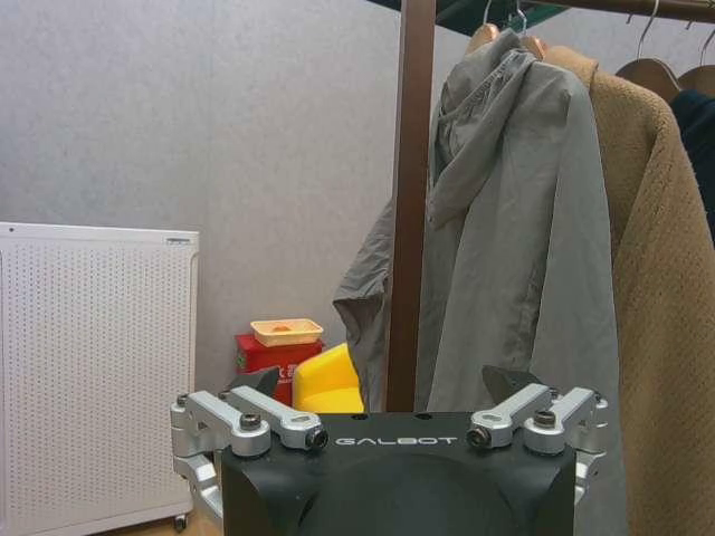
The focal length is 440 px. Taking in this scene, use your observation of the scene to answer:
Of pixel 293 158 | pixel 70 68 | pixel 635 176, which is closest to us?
pixel 635 176

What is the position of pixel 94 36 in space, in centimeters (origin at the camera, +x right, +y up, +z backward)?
(-95.6, 85.8, -157.7)

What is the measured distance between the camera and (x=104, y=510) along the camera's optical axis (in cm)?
144.8

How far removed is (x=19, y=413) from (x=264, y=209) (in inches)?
44.31

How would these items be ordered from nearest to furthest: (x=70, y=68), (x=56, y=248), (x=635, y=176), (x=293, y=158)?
(x=635, y=176)
(x=56, y=248)
(x=70, y=68)
(x=293, y=158)

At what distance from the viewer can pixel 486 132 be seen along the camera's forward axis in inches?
15.76

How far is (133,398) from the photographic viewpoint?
4.730 feet

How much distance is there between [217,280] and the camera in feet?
6.256

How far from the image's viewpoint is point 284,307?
207.1 centimetres

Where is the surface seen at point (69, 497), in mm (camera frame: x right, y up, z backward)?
(-922, -712, -1393)

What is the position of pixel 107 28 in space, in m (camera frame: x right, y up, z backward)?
(-0.917, 0.895, -1.593)

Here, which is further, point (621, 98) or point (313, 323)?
point (313, 323)

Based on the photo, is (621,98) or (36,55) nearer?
(621,98)

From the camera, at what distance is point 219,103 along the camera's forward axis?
1.808 meters

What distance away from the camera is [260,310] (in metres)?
2.018

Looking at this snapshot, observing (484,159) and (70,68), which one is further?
(70,68)

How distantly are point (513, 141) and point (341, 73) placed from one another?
6.033 feet

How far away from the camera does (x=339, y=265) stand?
2155 millimetres

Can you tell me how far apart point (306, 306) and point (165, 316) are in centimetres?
77.2

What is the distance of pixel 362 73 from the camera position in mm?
2087

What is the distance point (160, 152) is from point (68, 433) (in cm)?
105.1

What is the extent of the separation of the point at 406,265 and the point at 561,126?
0.203 meters

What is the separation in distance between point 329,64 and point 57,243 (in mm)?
1354
